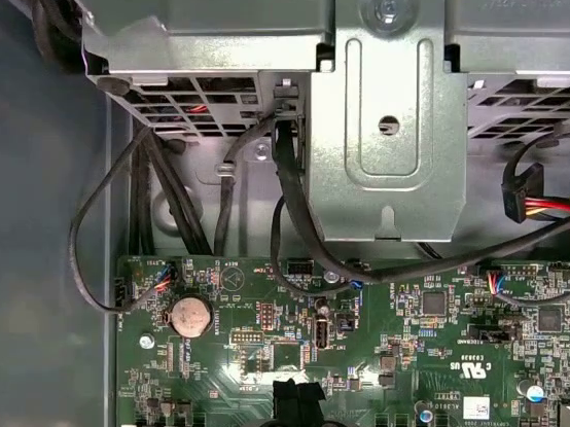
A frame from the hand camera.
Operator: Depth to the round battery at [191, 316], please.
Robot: 202 millimeters
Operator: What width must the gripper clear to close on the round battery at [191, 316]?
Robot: 22 millimeters
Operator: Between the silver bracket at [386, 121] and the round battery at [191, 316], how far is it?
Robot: 131 millimeters
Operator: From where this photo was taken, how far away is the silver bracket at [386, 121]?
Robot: 125 millimeters
